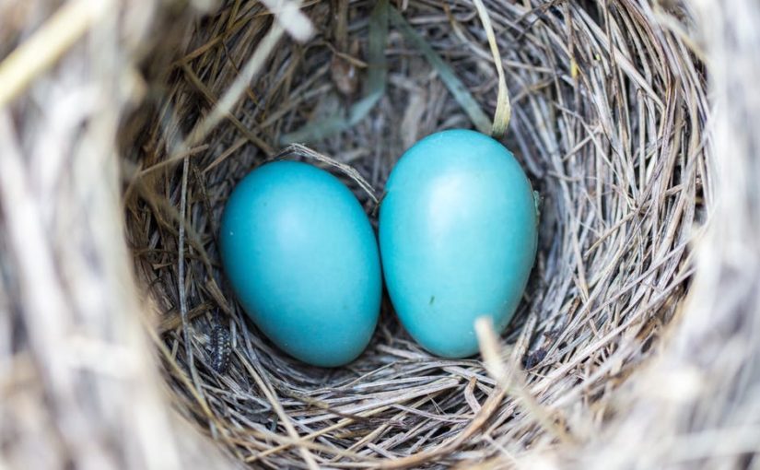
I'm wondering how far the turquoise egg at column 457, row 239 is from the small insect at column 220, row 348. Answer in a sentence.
The distance is about 3.2 cm.
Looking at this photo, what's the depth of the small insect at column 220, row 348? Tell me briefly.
Approximately 13.6 cm.
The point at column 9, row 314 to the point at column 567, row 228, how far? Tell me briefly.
7.3 cm
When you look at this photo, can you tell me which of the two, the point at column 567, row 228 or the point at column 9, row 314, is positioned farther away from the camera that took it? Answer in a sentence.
The point at column 567, row 228 is further away.
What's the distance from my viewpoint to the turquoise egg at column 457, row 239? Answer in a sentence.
Its depth is about 13.1 cm.
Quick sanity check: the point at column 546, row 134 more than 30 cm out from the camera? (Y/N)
N
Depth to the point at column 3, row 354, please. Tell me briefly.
Approximately 10.7 cm.
